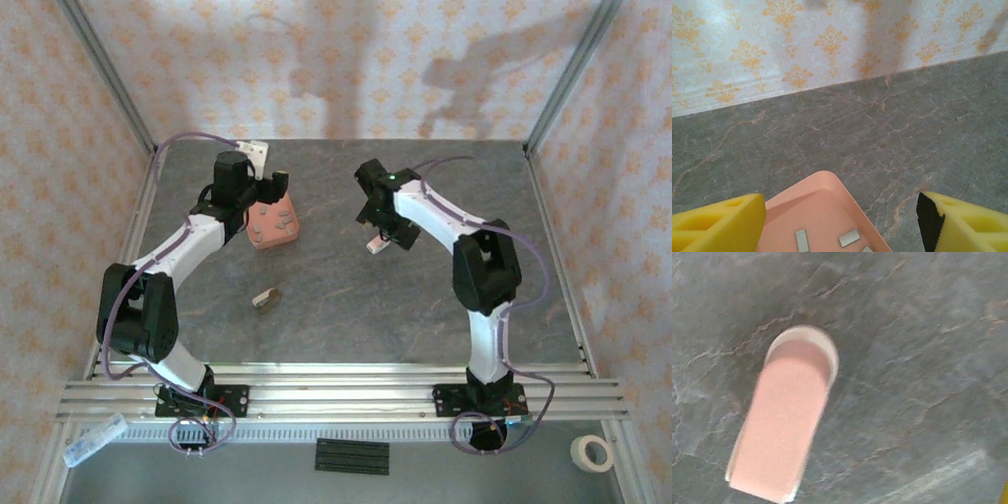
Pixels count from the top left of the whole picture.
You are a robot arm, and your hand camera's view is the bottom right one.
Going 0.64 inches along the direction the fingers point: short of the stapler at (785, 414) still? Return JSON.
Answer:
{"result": true}
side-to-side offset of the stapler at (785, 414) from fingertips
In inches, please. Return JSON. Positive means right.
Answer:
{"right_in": -0.3}
